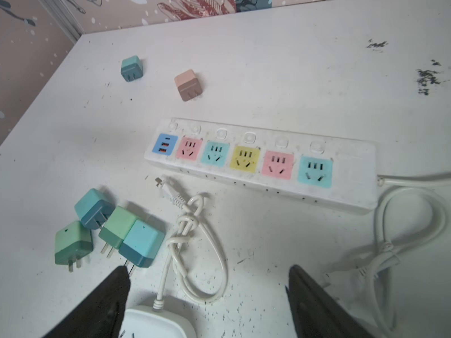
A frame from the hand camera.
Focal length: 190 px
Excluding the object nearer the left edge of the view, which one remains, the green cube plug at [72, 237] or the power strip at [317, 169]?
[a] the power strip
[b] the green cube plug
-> a
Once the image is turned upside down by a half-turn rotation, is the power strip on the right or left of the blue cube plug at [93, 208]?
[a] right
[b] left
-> b
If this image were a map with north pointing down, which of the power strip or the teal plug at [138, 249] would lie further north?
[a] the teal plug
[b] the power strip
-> a
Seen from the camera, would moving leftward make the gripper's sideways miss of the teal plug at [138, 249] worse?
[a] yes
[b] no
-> b
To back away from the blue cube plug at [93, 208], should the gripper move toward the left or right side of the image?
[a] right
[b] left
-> a
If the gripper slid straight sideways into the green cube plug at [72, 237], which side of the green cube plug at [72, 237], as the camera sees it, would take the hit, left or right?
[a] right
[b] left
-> a
